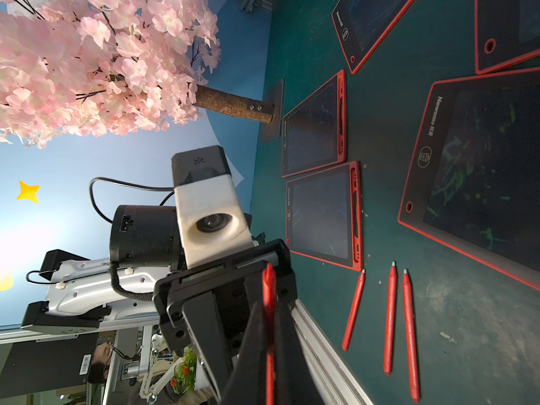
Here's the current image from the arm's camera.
1. Must the jaws be moved left so they line up with the thin red stylus at (413, 371)? True or false?
false
2. Should the end effector go left or right so it's aligned with the writing tablet at (500, 192)?
right
3. Along the gripper's pointing direction, would the writing tablet at (500, 192) lie beyond a 6 centimetres advance? True or false?
true
4. In the wrist cam view, is the thin red stylus at (413, 371) up or down from where the gripper points, and by how much? (in cm) Positive means up.
-17.8
5. Question for the scene: gripper goes 9.7 centimetres ahead in its facing direction — is the thin red stylus at (413, 371) still beyond it? True or false?
false
